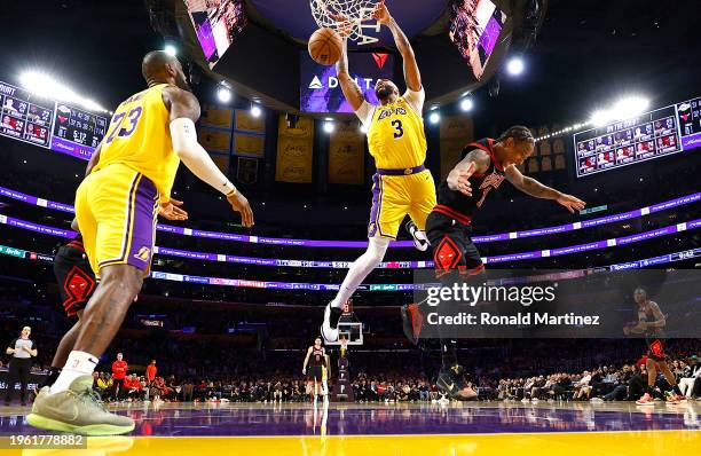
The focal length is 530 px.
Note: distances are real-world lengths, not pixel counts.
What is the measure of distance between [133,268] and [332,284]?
33576 mm

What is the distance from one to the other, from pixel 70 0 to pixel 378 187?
19596 millimetres

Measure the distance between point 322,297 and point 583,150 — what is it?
1892cm

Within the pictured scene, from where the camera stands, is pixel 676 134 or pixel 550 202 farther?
pixel 550 202

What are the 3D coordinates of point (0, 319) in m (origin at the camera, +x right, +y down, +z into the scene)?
(-16.02, 4.17, 24.47)

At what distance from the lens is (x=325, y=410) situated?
24.1ft

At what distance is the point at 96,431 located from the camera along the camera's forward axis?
2596 mm

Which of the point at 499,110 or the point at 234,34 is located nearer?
the point at 234,34

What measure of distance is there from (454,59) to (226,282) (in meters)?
23.5

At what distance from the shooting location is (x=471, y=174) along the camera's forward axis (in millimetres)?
4578

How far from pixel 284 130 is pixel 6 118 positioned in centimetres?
1398

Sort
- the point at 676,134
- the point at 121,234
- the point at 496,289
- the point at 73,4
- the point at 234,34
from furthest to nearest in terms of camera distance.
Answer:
the point at 496,289 → the point at 676,134 → the point at 73,4 → the point at 234,34 → the point at 121,234

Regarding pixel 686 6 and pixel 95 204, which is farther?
pixel 686 6

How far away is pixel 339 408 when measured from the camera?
8.58m

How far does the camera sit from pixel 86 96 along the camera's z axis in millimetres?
28672

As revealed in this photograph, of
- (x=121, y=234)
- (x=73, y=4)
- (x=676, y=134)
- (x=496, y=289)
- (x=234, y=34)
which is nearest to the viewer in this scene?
(x=121, y=234)

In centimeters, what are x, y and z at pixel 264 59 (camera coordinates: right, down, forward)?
(-252, -492, 1558)

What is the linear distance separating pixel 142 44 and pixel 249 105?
6.20 meters

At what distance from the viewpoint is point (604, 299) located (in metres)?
31.8

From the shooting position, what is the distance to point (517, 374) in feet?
95.1

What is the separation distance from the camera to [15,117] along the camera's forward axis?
26109 mm

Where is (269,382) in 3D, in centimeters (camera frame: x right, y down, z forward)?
(-416, 793, 2752)

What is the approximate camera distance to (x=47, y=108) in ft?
90.1
